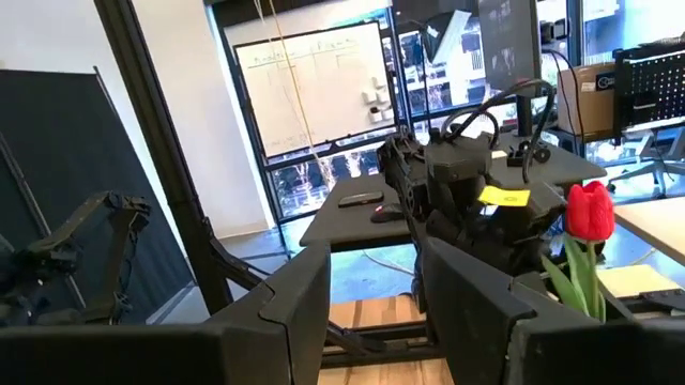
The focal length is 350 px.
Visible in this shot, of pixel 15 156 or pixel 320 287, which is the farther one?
pixel 15 156

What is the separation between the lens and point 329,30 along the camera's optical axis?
2.733m

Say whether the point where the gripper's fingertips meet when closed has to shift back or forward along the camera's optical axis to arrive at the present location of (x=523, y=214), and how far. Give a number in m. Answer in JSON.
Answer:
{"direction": "forward", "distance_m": 0.184}

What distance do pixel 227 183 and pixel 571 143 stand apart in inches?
109.07

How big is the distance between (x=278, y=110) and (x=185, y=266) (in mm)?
1510

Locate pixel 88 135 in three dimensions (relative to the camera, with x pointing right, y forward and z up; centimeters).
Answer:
(-165.3, 217.8, 36.4)

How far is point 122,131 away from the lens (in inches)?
96.98

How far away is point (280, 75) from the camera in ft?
8.965

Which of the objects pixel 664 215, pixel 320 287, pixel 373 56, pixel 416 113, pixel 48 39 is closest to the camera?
pixel 320 287

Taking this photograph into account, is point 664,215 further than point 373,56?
No

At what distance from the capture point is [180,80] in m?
2.951

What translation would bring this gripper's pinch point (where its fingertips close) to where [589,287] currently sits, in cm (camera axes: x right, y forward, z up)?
(18.6, 17.2, -5.9)

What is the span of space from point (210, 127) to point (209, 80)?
405 millimetres

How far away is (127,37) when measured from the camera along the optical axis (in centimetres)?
45.2

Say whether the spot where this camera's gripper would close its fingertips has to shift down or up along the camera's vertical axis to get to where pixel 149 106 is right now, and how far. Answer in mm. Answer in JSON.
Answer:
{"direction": "up", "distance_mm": 137}

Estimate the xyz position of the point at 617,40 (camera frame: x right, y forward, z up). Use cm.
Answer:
(233.4, 299.5, 133.1)

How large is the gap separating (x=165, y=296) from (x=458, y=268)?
2978 millimetres

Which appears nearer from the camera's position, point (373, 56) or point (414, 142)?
point (414, 142)

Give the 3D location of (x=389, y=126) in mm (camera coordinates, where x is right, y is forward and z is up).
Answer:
(348, 3025, 575)

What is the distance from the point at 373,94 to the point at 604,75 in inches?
62.74

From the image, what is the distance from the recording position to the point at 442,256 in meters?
0.090

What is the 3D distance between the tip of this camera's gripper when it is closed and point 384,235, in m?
0.812

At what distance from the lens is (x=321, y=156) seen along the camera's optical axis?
3.003 metres

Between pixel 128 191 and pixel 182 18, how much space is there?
1.510 m

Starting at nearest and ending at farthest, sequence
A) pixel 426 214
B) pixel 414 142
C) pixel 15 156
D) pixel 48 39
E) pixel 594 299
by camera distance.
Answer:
1. pixel 594 299
2. pixel 426 214
3. pixel 414 142
4. pixel 15 156
5. pixel 48 39

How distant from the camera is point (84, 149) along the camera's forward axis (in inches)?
83.97

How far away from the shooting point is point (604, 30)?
9.798ft
